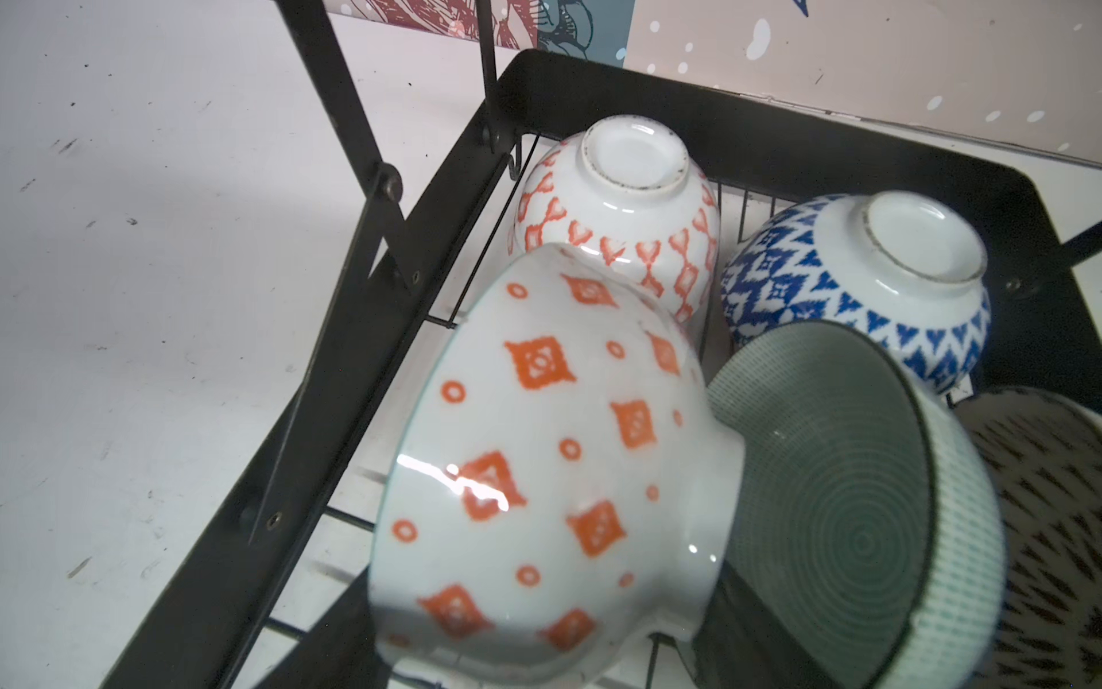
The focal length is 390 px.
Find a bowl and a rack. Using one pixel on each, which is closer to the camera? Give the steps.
Bowl: pixel (560, 498), depth: about 6.6 cm
Rack: pixel (771, 154), depth: about 23.2 cm
Depths: 6.6 < 23.2
Closer: bowl
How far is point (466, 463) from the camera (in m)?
0.067
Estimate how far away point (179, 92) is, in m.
0.305
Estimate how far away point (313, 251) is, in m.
0.243
